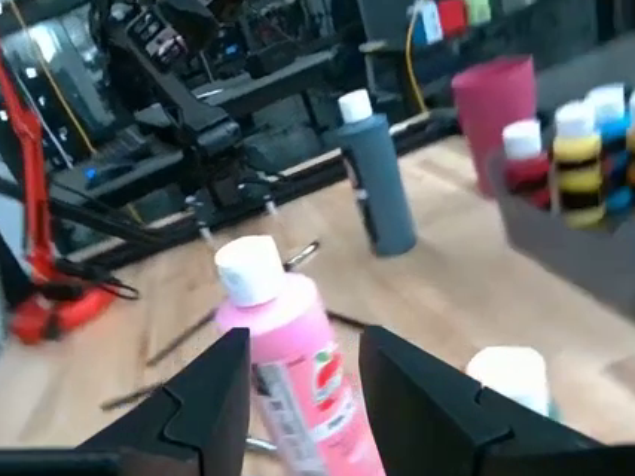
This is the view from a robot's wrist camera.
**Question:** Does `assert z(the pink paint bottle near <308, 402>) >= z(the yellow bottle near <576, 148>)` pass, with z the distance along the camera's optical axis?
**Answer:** No

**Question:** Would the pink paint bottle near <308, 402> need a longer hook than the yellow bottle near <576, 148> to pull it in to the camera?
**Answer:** No

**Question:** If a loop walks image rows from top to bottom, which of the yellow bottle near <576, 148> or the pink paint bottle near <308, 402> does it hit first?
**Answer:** The yellow bottle

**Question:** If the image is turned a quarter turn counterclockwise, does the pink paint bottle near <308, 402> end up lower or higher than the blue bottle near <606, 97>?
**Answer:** Lower

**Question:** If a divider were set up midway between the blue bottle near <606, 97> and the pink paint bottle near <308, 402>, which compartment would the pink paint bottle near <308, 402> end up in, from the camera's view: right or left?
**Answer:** Left

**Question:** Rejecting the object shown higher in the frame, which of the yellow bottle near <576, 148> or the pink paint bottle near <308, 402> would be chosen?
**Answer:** The pink paint bottle

